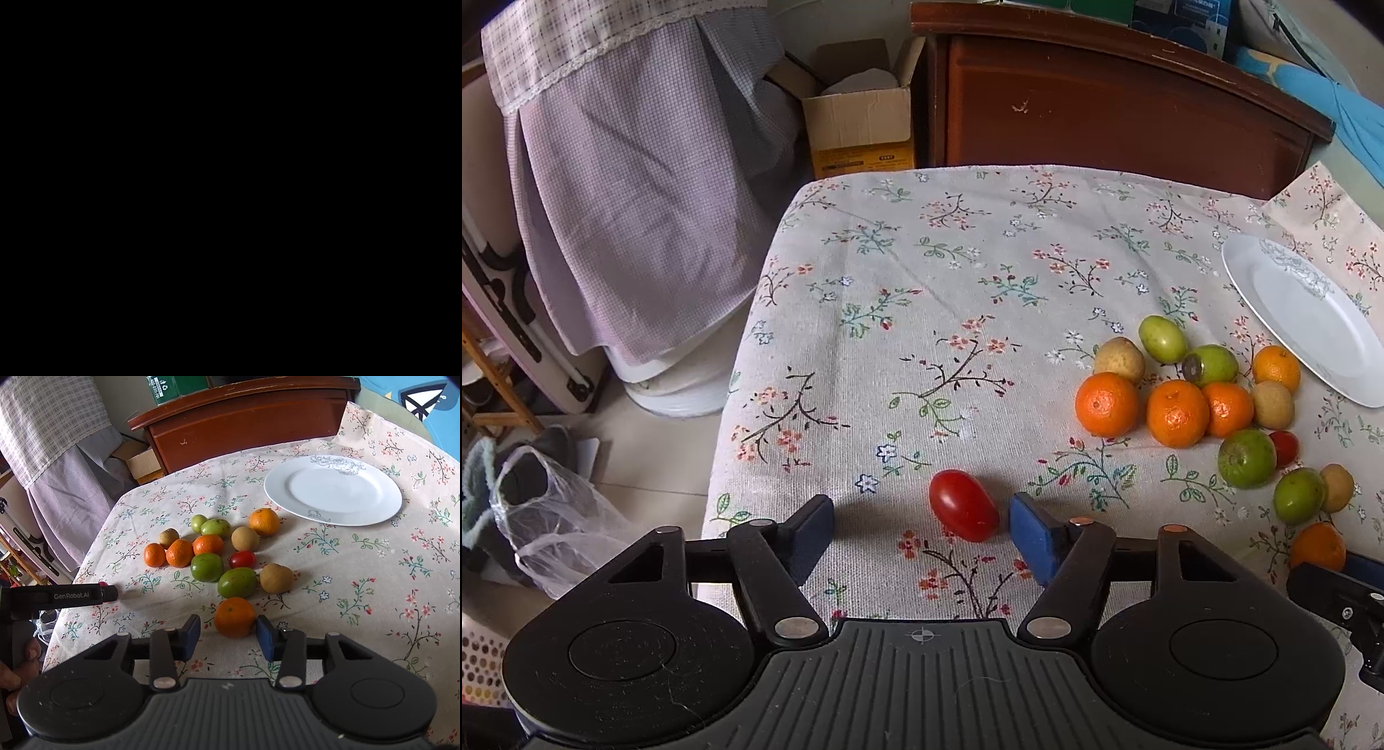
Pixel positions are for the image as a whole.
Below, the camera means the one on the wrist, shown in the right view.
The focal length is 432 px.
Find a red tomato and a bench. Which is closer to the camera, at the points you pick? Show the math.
Red tomato: at (963, 505), depth ≈ 15.1 cm
Bench: at (923, 277), depth ≈ 26.1 cm
Depths: 15.1 < 26.1
Answer: red tomato
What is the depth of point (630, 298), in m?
0.402
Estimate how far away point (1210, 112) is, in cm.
28.5
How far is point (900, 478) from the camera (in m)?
0.175
